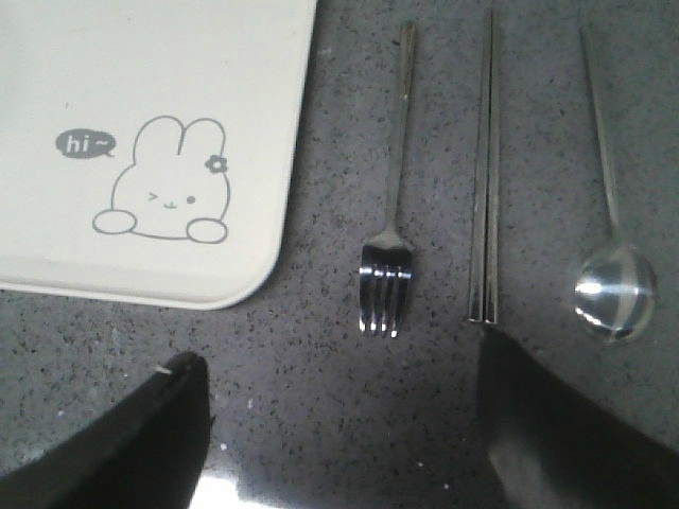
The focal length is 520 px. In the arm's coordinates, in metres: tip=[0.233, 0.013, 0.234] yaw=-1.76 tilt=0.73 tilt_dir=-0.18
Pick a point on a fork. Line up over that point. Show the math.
Fork: pixel (385, 273)
Where the gripper would land: (352, 417)
Gap right in the picture ≈ 0.017 m
Gap up in the picture ≈ 0.065 m
Picture right, in the arm's axes = (cos(yaw), sin(yaw)) = (cos(-1.76), sin(-1.76)) = (-0.188, -0.982)
Picture up, in the arm's axes = (-sin(yaw), cos(yaw)) = (0.982, -0.188)
Move = gap right × picture right + gap up × picture up = 0.017 × (-0.188, -0.982) + 0.065 × (0.982, -0.188) = (0.061, -0.029) m
New position = tip + move = (0.233, 0.013) + (0.061, -0.029) = (0.294, -0.016) m
Length of the move = √(0.061² + (-0.029)²) = 0.068 m
Lined up to begin with (within 0.02 m)? 0.068 ≥ 0.02, so no
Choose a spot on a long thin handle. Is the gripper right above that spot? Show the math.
Long thin handle: pixel (406, 55)
Where the gripper would land: (352, 417)
Gap right in the picture ≈ 0.036 m
Gap up in the picture ≈ 0.194 m
Picture right, in the arm's axes = (cos(yaw), sin(yaw)) = (cos(-1.76), sin(-1.76)) = (-0.188, -0.982)
Picture up, in the arm's axes = (-sin(yaw), cos(yaw)) = (0.982, -0.188)
Move = gap right × picture right + gap up × picture up = 0.036 × (-0.188, -0.982) + 0.194 × (0.982, -0.188) = (0.184, -0.072) m
New position = tip + move = (0.233, 0.013) + (0.184, -0.072) = (0.417, -0.059) m
Length of the move = √(0.184² + (-0.072)²) = 0.198 m
Lined up (within 0.02 m)? 0.198 ≥ 0.02, so no
